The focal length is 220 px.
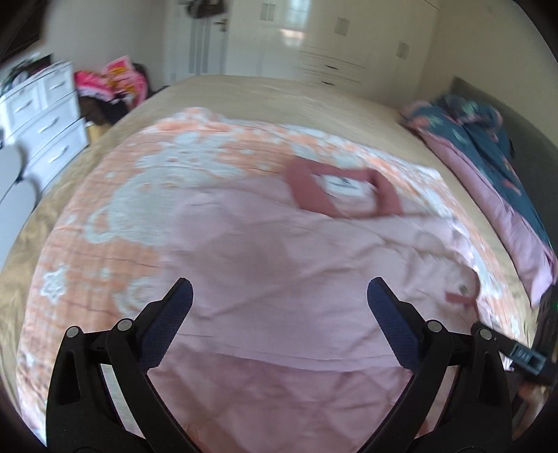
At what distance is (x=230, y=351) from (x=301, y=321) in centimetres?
7.8

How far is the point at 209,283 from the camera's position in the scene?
210 mm

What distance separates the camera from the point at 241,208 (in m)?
0.252

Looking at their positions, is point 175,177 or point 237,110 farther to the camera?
point 237,110

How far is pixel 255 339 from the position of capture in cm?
18.6

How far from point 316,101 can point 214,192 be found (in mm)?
919

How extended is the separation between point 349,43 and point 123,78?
89.50 inches

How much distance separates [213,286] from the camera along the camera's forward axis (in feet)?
0.687

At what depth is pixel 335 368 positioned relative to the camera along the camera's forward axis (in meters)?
0.176

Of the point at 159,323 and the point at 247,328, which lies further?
the point at 247,328

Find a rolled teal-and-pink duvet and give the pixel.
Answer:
(495, 163)

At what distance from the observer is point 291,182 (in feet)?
1.153

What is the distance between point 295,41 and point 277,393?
2585 mm

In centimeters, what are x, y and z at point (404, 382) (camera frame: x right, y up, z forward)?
(14.5, -18.4, 16.2)

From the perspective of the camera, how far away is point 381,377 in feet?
0.554

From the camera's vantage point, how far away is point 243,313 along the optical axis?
0.200 m

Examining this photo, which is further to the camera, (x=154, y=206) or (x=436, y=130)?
(x=436, y=130)

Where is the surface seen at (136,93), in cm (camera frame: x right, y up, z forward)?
(-122.1, 110.1, 129.0)
